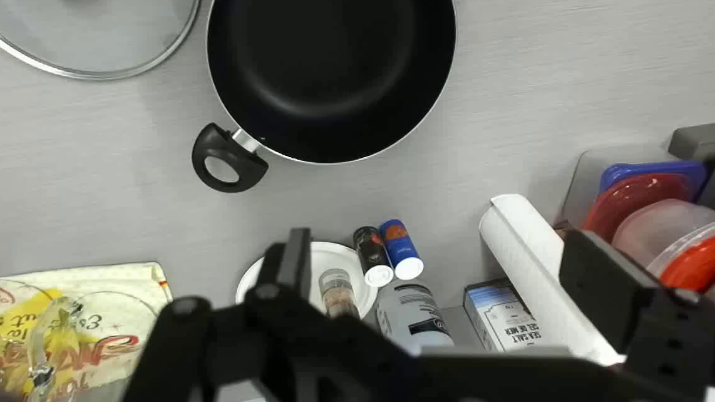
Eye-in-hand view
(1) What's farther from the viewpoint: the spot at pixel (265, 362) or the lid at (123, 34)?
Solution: lid at (123, 34)
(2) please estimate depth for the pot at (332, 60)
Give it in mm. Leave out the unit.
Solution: 527
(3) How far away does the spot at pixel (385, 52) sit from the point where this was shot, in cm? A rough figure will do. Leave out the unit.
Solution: 53
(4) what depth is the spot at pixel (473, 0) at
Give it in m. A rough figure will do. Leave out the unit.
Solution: 0.53
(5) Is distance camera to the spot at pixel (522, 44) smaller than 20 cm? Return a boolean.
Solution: false
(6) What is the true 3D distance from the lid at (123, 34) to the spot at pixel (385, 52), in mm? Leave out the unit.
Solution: 287
